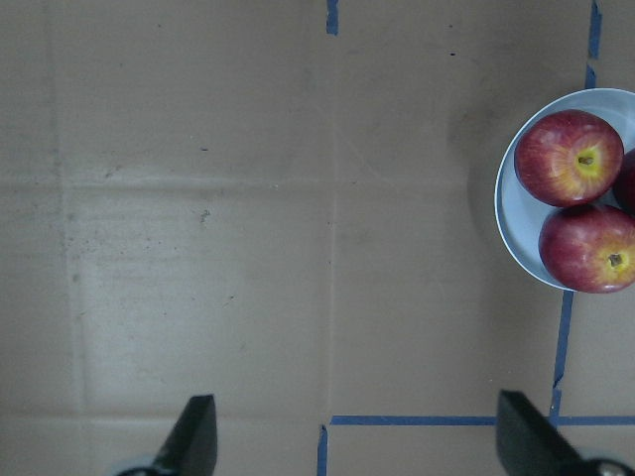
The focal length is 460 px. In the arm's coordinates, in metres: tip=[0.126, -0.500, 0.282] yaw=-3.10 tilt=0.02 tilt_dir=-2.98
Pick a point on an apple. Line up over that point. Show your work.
Apple: at (570, 154)
Where the gripper would land: (328, 270)
Error right in the image ≈ 0.187 m
Error up in the image ≈ 0.098 m
Image right, in the arm's axes = (cos(yaw), sin(yaw)) = (cos(-3.10), sin(-3.10)) = (-0.999, -0.042)
Image up, in the arm's axes = (-sin(yaw), cos(yaw)) = (0.042, -0.999)
Move = error right × image right + error up × image up = 0.187 × (-0.999, -0.042) + 0.098 × (0.042, -0.999) = (-0.183, -0.106) m
Goal = tip + move = (0.126, -0.500) + (-0.183, -0.106) = (-0.057, -0.606) m
Length of the move = √((-0.183)² + (-0.106)²) = 0.211 m
Lined up before moving (within 0.02 m)? 0.211 ≥ 0.02, so no
